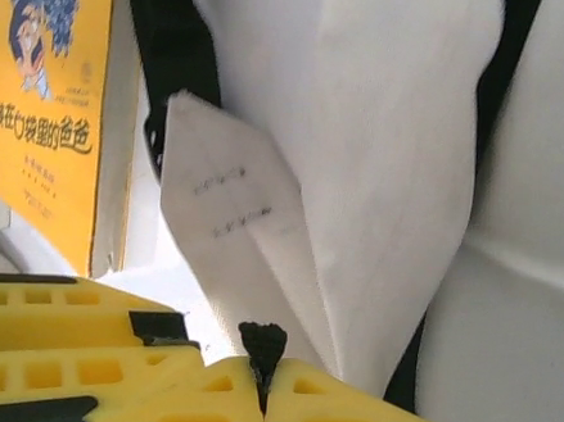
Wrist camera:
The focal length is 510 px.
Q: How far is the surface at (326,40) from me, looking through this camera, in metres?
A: about 0.151 metres
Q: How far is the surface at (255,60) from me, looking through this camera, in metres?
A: about 0.184 metres
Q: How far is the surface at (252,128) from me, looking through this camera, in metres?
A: about 0.185 metres
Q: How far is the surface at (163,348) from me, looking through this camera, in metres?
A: about 0.126 metres
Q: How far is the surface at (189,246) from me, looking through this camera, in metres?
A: about 0.171 metres
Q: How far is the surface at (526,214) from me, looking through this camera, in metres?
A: about 0.122 metres
